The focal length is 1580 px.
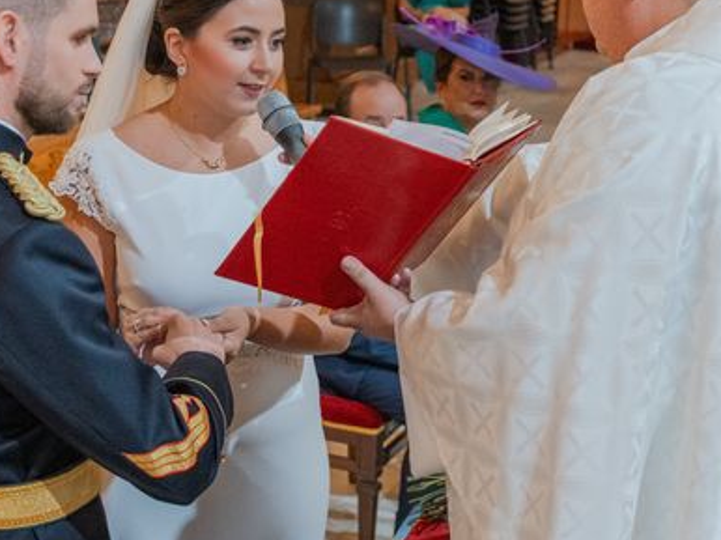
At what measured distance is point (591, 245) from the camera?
7.32 feet

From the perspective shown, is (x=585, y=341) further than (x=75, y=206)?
No

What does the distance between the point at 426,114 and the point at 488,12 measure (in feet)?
27.0

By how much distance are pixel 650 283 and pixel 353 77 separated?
285cm

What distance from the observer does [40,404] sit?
2.02 meters

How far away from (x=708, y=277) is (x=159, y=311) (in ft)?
2.96

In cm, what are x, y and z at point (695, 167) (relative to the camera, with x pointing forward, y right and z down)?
(224, 48, -15)

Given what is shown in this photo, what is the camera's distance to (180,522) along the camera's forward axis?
2.96m

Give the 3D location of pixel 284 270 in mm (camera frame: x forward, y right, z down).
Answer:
(2574, -123, 0)

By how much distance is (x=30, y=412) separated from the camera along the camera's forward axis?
2.09m

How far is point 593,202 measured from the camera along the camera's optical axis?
7.34ft

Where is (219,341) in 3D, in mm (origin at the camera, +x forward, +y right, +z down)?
(2568, -228, 115)

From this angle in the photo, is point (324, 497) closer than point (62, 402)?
No

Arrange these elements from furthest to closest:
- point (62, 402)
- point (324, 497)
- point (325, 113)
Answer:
point (325, 113)
point (324, 497)
point (62, 402)

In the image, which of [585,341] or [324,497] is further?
[324,497]

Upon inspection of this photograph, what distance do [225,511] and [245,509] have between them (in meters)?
0.04

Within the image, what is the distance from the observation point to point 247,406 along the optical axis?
2.98 metres

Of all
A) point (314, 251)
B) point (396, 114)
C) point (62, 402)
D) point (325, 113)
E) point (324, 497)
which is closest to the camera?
point (62, 402)

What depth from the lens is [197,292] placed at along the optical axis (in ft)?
9.51

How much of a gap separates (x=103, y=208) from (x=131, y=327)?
0.32 m

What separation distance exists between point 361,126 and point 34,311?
58 cm

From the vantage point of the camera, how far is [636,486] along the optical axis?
227 centimetres

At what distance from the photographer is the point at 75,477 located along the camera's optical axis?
2224 millimetres
